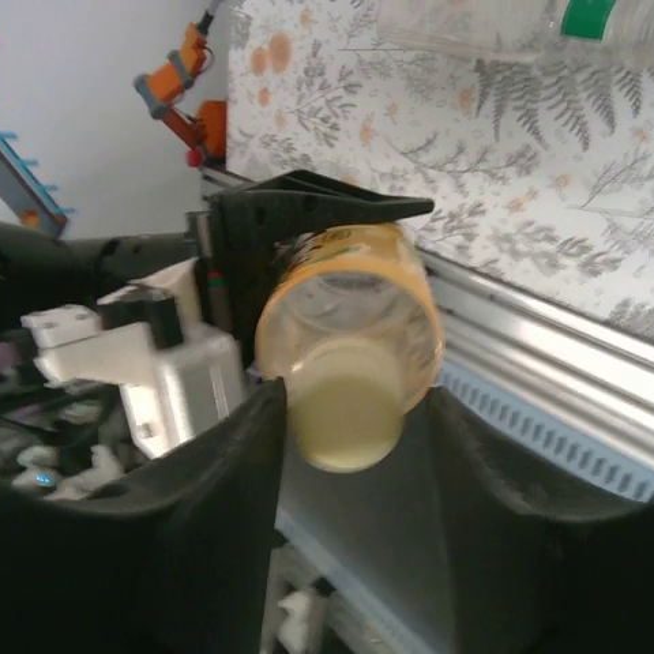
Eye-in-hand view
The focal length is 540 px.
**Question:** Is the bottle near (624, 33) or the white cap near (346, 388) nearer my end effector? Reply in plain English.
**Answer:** The jaws are nearer to one of the bottle near (624, 33) and the white cap near (346, 388), namely the white cap.

